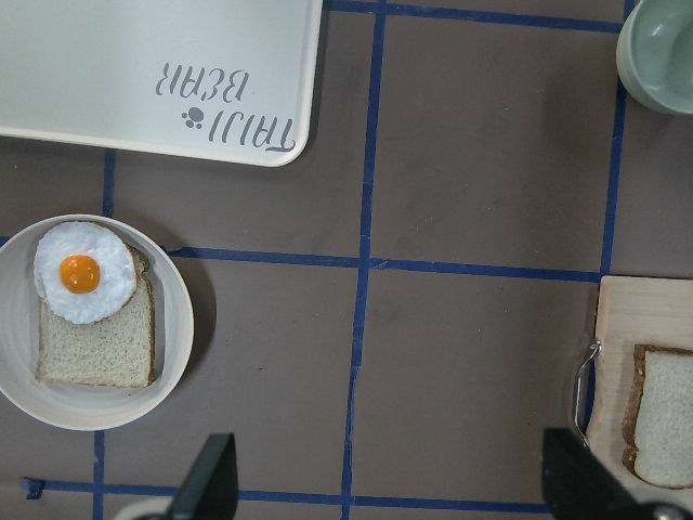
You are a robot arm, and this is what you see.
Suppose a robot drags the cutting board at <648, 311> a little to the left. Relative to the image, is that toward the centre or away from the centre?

toward the centre

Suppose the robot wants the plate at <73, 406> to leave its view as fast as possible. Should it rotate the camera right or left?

right

